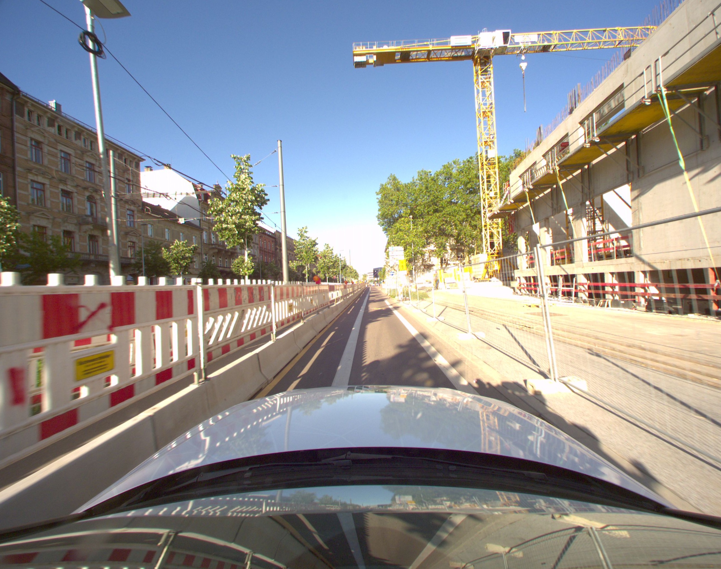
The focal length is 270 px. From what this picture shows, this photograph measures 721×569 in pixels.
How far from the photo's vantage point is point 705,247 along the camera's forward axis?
9336 mm

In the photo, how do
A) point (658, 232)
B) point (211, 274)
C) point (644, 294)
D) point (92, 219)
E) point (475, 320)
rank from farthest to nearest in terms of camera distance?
point (211, 274), point (92, 219), point (644, 294), point (658, 232), point (475, 320)

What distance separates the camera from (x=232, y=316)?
3652 mm

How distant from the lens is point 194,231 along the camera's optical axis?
148ft

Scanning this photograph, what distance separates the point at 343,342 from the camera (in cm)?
715

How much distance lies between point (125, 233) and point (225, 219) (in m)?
33.4

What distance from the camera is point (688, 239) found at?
10247 mm

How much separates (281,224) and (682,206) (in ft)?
58.5

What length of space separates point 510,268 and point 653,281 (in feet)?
95.5

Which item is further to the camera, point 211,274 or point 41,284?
point 211,274

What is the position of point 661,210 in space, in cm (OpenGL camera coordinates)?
(1234, 299, -1123)

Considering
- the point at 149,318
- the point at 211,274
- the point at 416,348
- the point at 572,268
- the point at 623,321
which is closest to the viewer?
the point at 149,318

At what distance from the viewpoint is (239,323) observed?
3819 millimetres

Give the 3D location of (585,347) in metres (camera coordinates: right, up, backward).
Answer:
(4.55, -1.33, -5.58)

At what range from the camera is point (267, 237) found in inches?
3034

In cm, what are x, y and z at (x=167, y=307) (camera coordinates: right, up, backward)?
(-182, -23, -248)

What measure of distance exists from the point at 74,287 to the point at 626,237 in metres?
44.5

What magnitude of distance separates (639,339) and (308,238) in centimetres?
1878

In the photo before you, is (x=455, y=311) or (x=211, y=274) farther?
(x=211, y=274)

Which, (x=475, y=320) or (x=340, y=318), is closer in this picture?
(x=475, y=320)

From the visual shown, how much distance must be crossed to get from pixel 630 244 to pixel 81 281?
145 ft

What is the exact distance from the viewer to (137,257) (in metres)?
29.0

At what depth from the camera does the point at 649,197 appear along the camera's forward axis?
11.8 metres
